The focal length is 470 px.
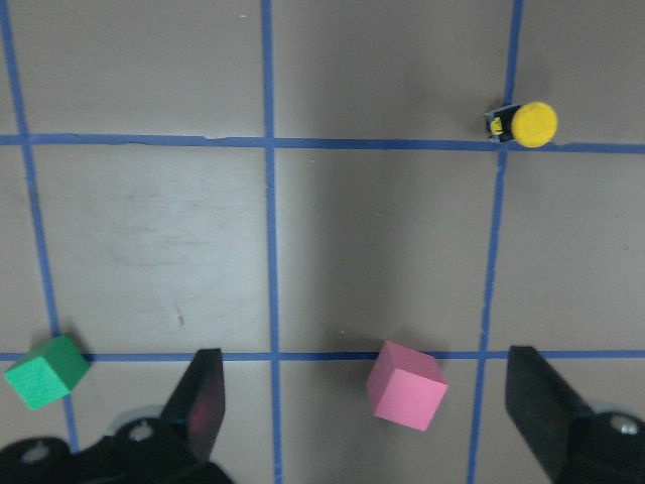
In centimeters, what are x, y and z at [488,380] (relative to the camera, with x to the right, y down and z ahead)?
(18.5, 16.5, 55.4)

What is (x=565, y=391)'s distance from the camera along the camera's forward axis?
0.372ft

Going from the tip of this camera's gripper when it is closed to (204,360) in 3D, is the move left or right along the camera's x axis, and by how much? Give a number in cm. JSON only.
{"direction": "left", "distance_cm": 4.7}

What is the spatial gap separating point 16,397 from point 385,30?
564 millimetres

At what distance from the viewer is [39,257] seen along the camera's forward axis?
491mm

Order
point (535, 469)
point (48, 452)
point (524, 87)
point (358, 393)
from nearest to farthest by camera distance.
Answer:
1. point (48, 452)
2. point (524, 87)
3. point (358, 393)
4. point (535, 469)

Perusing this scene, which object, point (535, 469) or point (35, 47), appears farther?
point (535, 469)

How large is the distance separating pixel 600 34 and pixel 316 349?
0.433 metres

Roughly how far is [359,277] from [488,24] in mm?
281

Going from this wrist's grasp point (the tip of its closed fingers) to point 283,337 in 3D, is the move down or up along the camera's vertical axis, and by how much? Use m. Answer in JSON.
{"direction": "down", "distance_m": 0.070}

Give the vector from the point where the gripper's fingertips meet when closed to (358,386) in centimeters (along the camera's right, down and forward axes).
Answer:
(2.1, 13.1, 39.0)

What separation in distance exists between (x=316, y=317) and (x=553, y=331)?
27.2 cm

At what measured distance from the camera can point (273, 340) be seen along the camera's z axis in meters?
0.529

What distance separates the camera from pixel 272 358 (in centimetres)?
53.4

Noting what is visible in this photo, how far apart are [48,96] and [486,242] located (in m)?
0.463

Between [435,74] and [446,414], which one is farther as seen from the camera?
[446,414]

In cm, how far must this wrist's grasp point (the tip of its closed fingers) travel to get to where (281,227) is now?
34.5

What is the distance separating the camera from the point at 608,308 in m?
0.536

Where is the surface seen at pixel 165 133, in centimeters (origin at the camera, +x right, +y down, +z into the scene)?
(-16.2, -10.5, 46.4)

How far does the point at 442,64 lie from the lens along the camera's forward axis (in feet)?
1.501

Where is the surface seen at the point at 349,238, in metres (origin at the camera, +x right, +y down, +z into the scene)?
(0.020, -0.002, 0.501)

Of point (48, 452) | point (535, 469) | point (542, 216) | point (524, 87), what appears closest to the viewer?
point (48, 452)

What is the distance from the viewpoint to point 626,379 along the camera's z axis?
562 millimetres

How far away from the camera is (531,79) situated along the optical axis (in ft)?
1.525

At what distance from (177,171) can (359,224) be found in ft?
0.631

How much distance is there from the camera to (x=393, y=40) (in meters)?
0.450

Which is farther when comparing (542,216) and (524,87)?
(542,216)
